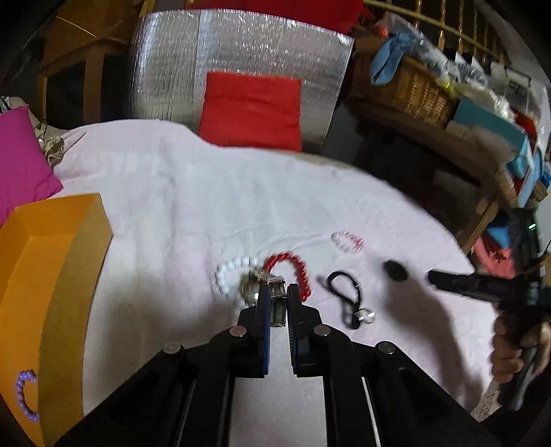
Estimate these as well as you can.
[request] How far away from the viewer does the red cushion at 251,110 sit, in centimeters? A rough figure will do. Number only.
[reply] 69
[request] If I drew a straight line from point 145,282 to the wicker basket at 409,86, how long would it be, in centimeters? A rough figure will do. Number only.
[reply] 85
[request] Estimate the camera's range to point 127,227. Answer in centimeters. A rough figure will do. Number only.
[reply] 24
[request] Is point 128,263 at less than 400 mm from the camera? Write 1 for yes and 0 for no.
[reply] 1
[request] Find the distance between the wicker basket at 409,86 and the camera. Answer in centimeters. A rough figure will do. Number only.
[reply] 46
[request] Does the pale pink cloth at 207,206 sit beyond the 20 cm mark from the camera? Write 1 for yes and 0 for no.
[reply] 1
